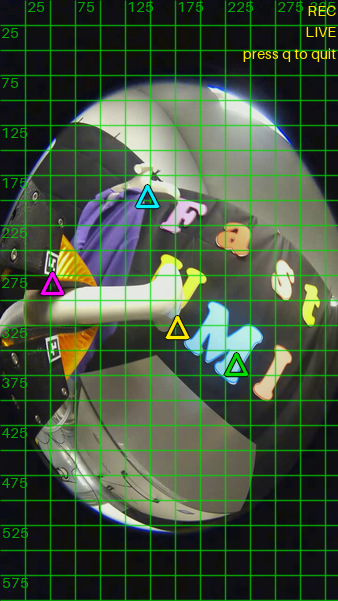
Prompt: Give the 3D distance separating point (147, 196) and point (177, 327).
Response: Close to 63.4 cm.

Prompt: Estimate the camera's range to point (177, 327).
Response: The depth is 80.2 cm.

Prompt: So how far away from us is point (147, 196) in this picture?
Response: Around 32.8 cm.

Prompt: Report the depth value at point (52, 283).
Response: Maybe 6.8 cm.

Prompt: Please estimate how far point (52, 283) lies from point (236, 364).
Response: roughly 79.9 cm

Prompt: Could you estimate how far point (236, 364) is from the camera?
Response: Approximately 62.8 cm.

